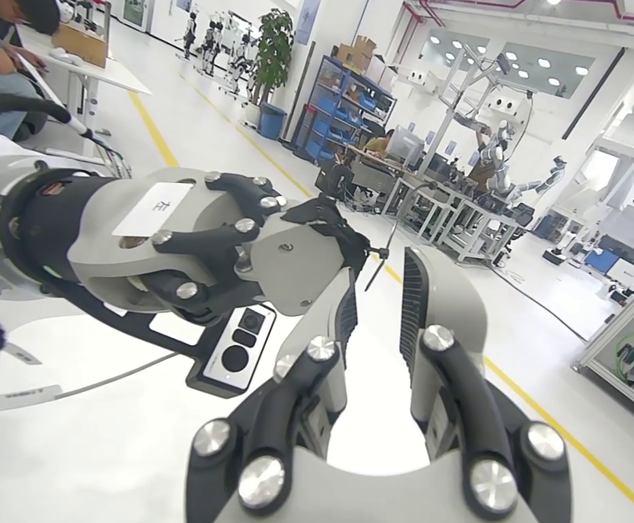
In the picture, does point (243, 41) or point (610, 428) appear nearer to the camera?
point (610, 428)

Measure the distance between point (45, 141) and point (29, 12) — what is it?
40.15 inches

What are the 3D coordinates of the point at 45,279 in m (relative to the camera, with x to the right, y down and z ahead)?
(-0.134, 0.010, 0.188)

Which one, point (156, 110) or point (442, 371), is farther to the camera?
point (156, 110)

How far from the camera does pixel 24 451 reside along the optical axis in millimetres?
389

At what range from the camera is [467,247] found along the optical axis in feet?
12.327

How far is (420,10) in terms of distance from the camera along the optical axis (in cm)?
650.6

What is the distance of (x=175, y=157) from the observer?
10.493 feet

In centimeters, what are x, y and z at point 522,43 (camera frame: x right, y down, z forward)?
(402.7, -428.2, 533.3)

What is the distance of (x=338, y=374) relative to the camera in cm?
8.4

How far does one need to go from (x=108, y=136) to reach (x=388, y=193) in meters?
3.070

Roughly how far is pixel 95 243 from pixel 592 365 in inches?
140.01

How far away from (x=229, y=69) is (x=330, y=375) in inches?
295.29

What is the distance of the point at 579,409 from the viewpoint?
6.382 feet

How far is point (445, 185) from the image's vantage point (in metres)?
4.023

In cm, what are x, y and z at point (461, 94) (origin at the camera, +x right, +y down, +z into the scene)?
(204.1, -235.0, 396.1)

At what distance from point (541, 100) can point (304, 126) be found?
4.625 meters

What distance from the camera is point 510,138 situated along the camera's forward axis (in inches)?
131.72

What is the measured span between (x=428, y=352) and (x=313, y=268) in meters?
0.076

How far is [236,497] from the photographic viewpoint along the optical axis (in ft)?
0.195

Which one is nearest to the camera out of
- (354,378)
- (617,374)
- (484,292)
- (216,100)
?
(354,378)

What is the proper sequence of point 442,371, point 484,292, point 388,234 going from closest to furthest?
point 442,371 < point 484,292 < point 388,234

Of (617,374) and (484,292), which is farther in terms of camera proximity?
(484,292)
